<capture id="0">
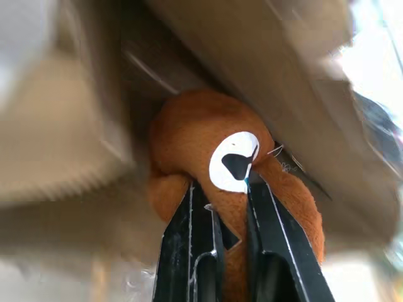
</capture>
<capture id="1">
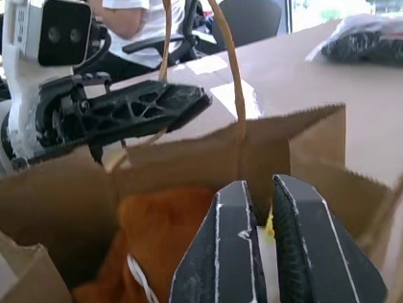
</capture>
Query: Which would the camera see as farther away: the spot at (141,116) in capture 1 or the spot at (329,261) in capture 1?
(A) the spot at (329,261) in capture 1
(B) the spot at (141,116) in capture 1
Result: (B) the spot at (141,116) in capture 1
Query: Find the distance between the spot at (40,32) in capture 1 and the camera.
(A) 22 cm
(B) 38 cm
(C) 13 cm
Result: (A) 22 cm
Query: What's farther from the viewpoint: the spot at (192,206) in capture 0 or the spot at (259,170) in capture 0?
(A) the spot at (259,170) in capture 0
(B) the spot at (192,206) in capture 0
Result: (A) the spot at (259,170) in capture 0
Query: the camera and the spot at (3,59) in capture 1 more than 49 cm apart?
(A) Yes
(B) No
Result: (B) No
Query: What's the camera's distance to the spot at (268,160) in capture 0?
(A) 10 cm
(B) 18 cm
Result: (A) 10 cm
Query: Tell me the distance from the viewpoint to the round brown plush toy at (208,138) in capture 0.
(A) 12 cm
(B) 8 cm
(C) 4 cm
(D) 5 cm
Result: (B) 8 cm
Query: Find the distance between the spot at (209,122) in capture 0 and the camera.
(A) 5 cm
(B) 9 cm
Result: (B) 9 cm
